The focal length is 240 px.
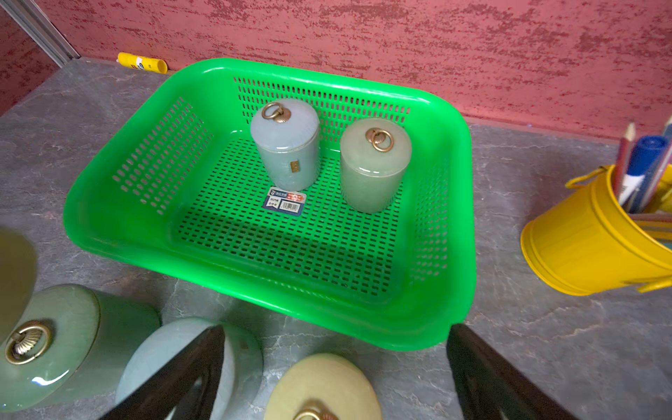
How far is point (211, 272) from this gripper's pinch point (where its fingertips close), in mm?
131

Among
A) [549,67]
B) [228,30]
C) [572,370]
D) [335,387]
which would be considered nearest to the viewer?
[335,387]

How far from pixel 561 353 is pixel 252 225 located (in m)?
0.368

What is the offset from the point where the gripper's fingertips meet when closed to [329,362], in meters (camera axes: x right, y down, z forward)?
(-0.002, 0.053, 0.072)

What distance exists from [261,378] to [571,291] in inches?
13.72

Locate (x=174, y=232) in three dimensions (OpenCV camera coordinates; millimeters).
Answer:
(-204, 33, 305)

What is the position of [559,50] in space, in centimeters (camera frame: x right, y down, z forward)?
(31.7, -20.0, 32.6)

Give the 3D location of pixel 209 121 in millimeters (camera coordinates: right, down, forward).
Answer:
(-182, -118, 353)

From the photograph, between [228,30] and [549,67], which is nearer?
[549,67]

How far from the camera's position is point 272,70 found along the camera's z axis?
31.1 cm

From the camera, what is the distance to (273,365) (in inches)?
9.50

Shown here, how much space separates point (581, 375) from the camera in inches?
9.27

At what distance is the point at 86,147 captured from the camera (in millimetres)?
380

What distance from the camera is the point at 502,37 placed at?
0.329 metres

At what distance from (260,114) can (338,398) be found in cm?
26.2

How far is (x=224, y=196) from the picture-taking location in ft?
1.089

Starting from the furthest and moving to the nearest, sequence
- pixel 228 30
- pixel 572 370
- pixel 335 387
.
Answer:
1. pixel 228 30
2. pixel 572 370
3. pixel 335 387

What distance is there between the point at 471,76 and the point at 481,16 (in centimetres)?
8.0

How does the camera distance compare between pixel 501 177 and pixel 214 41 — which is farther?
pixel 214 41

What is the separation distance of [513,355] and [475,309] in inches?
1.94

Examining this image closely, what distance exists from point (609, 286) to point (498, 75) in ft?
0.979

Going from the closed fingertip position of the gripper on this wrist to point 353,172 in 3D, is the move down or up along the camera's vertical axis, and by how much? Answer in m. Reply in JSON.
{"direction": "up", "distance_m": 0.084}

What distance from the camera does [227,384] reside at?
0.163 metres

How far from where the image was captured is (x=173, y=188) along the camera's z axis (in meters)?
0.314

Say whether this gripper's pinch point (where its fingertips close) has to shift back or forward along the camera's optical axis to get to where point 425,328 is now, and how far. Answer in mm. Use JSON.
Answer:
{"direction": "forward", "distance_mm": 76}

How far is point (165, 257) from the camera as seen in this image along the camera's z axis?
192 millimetres

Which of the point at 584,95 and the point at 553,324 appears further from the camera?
the point at 584,95
